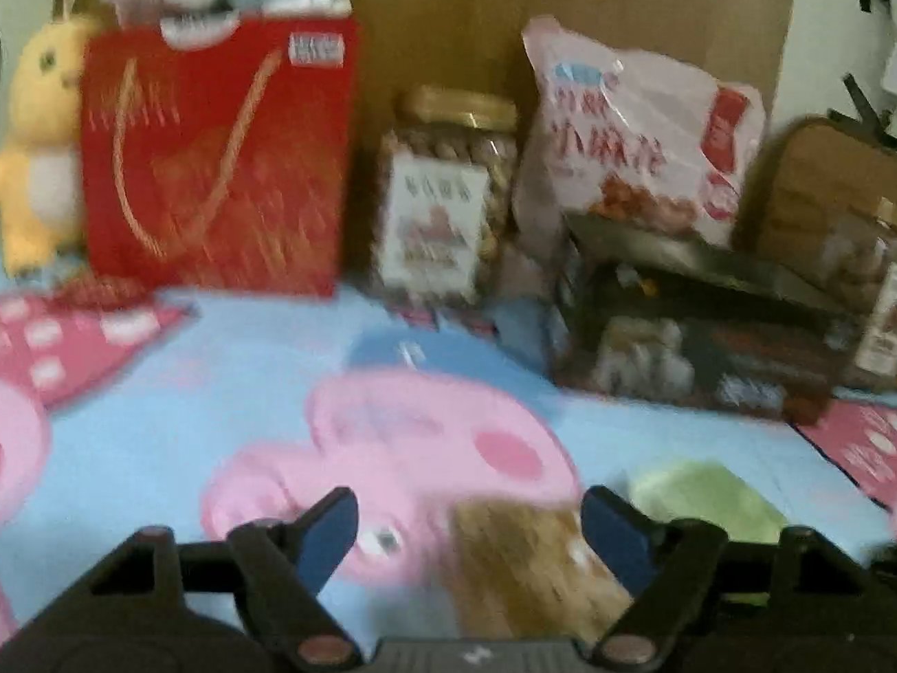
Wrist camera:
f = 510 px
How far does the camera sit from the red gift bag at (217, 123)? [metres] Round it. I'd estimate 0.27 metres.
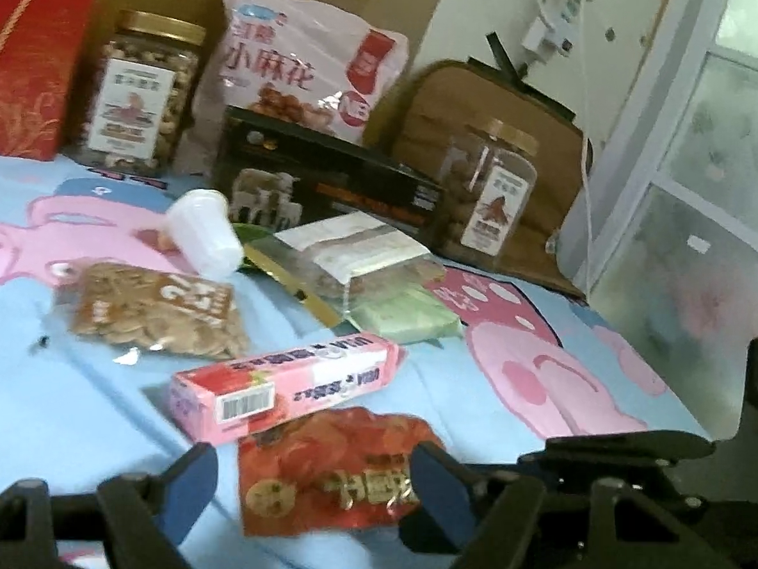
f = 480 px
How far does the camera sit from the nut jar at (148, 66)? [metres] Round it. I'd estimate 0.36 metres.
